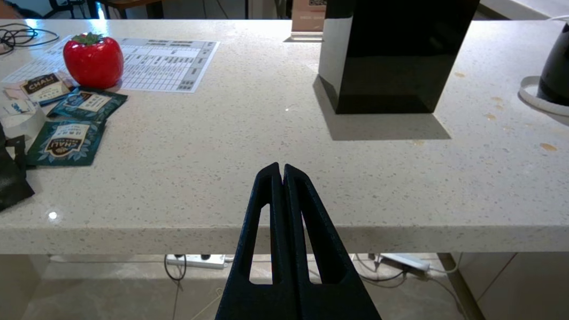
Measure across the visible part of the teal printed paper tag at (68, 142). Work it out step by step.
Actual size ≈ 7.6 cm
Opposite edges: (33, 142), (99, 142)
Apparent size = 99 − 33 = 66 px
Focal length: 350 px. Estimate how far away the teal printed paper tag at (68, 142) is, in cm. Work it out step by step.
Distance = focal length × actual size / apparent size = 350 × 7.6 / 66 = 40.3 cm
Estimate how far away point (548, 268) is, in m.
0.839
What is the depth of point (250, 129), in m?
0.431
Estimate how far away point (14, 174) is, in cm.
34.7
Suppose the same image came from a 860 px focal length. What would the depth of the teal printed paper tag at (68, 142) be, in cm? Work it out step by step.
Distance = focal length × actual size / apparent size = 860 × 7.6 / 66 = 99.0 cm
